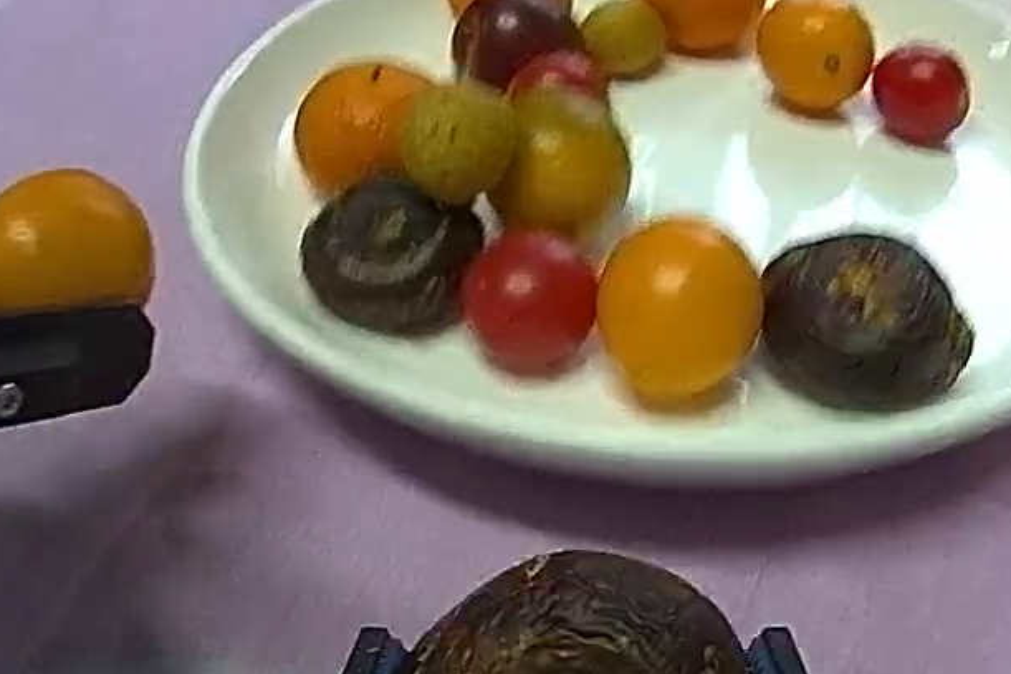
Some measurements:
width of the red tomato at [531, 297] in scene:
2.8cm
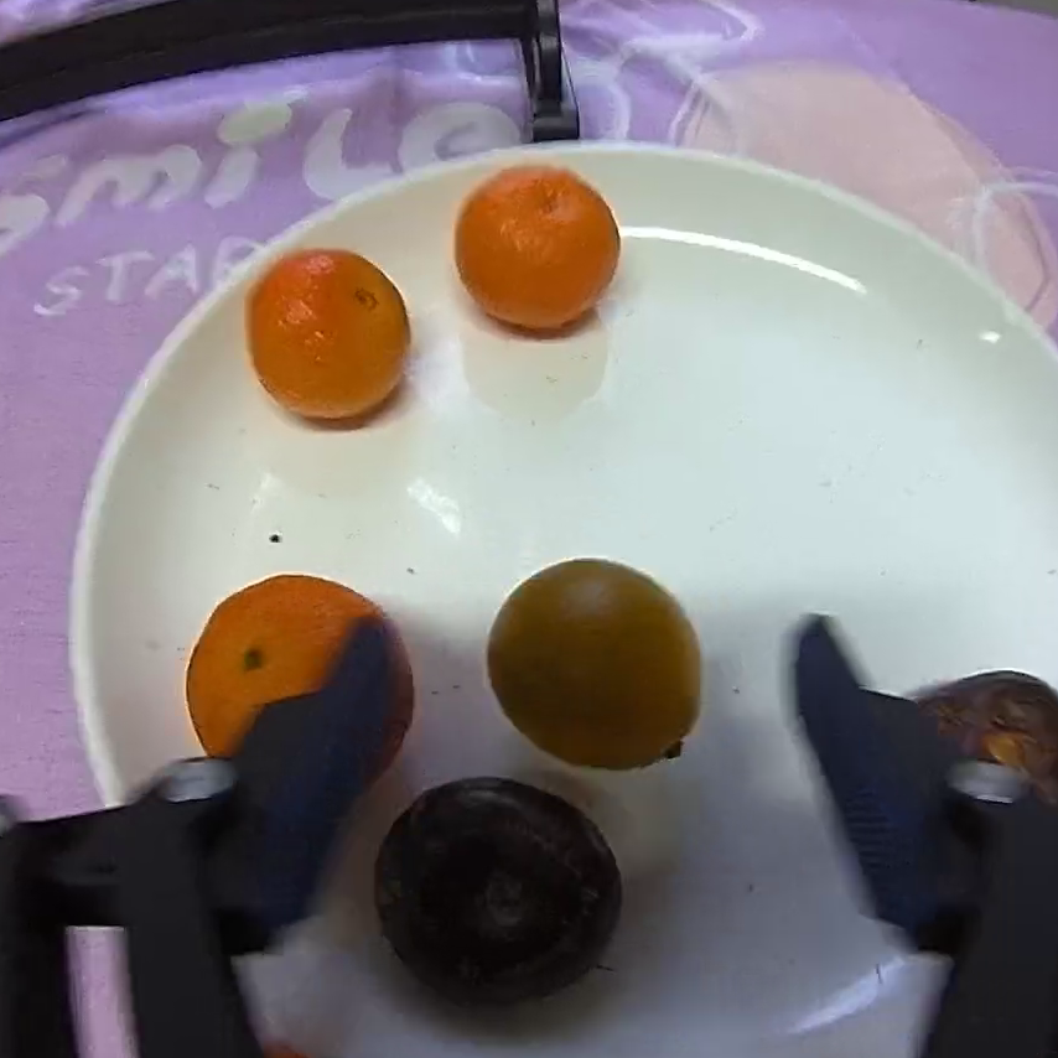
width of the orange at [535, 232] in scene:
4.5cm
